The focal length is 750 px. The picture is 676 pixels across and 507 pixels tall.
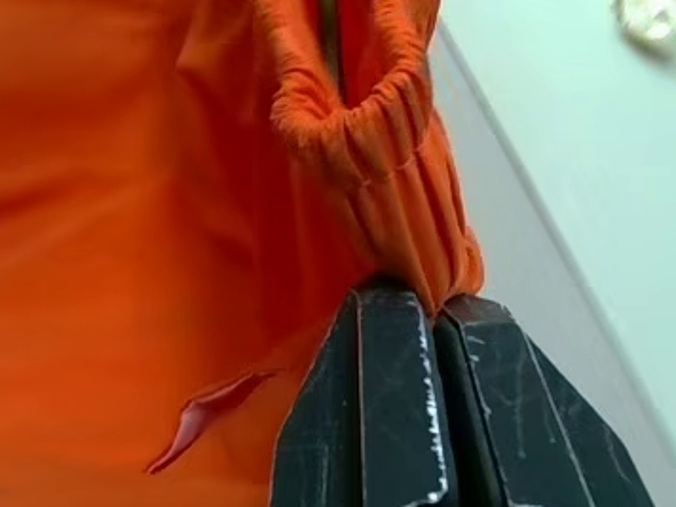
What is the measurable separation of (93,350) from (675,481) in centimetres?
26.9

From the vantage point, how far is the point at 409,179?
0.269 feet

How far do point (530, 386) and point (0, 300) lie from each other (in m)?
0.173

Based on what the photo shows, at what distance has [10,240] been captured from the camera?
212 mm

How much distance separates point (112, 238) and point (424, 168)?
0.160 m

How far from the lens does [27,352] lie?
20.1 cm

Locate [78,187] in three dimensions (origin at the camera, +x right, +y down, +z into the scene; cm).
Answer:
(-7.7, -2.0, 22.7)

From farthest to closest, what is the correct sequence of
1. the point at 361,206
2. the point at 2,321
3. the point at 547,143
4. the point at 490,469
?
the point at 547,143
the point at 2,321
the point at 361,206
the point at 490,469

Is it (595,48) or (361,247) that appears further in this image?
(595,48)

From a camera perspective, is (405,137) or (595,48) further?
(595,48)

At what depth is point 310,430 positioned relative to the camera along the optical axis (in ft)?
0.219

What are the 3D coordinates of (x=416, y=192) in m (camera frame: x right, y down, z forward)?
(0.009, -0.007, 0.082)

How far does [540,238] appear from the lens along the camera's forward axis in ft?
1.176

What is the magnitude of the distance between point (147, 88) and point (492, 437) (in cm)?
20.8

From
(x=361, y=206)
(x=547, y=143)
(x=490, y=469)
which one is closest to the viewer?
(x=490, y=469)

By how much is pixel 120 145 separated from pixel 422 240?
0.174 metres

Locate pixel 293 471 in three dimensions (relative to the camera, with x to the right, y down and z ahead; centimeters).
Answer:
(-0.4, 1.8, 6.3)

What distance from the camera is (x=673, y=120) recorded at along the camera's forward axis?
0.456 metres

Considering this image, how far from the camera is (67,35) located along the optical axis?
241 millimetres

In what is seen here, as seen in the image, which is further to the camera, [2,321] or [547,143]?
[547,143]

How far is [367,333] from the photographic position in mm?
74

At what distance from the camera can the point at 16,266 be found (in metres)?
0.210
